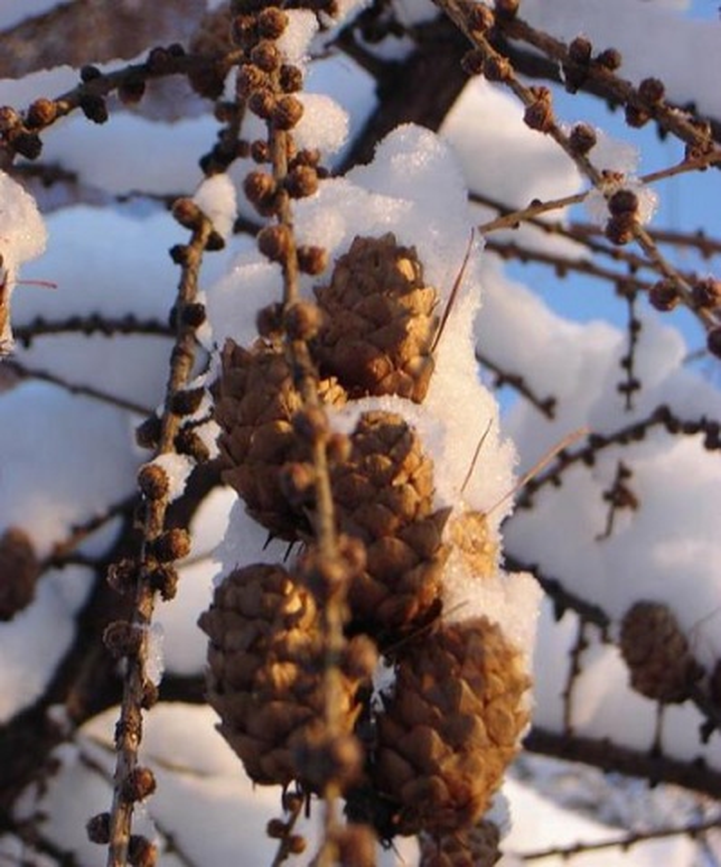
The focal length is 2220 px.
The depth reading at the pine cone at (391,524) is twelve inches.
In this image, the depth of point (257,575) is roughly twelve inches.
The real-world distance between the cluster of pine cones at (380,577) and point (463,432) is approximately two inches.
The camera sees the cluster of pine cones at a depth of twelve inches.
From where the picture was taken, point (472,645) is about twelve inches away.
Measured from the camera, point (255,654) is twelve inches away.
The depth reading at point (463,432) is thirteen inches.
